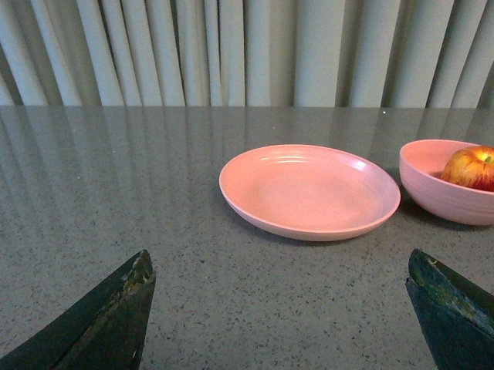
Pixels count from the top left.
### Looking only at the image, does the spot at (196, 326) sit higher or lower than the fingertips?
Lower

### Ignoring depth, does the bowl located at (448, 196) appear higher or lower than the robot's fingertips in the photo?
Higher

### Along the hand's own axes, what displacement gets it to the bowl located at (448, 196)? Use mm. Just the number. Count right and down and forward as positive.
[175, 76, 161]

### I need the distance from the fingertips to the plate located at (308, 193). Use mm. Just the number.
265

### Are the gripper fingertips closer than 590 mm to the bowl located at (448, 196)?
Yes

